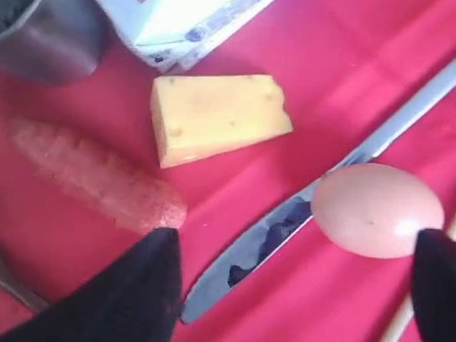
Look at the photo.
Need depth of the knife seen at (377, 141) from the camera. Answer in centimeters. The distance from the camera to the knife seen at (377, 141) is 24.7 cm.
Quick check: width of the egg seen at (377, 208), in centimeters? The true width of the egg seen at (377, 208) is 5.9 cm.
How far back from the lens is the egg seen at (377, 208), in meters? The depth of the egg seen at (377, 208) is 0.207 m.
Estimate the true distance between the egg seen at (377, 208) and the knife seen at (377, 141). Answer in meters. Going straight from the egg seen at (377, 208) to the knife seen at (377, 141) covers 0.049 m.
